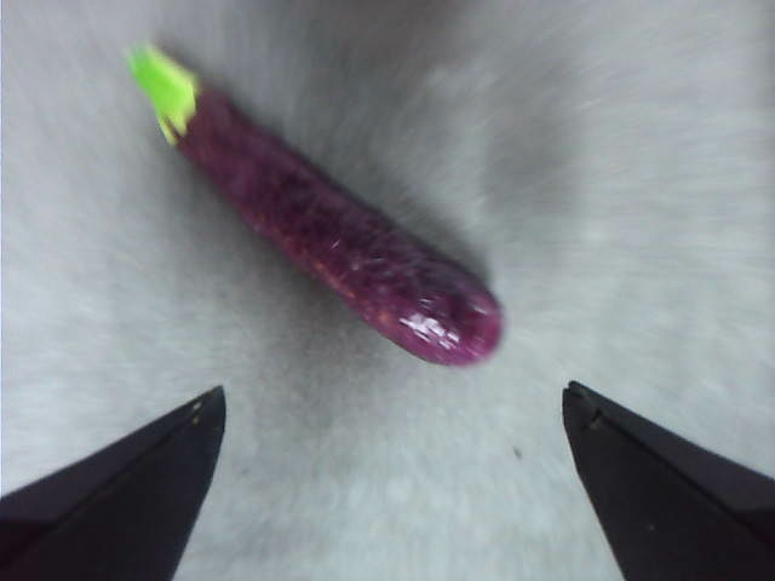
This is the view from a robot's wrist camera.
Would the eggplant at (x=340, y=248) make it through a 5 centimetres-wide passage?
yes
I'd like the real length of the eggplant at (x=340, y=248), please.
I'd say 16.6 centimetres.
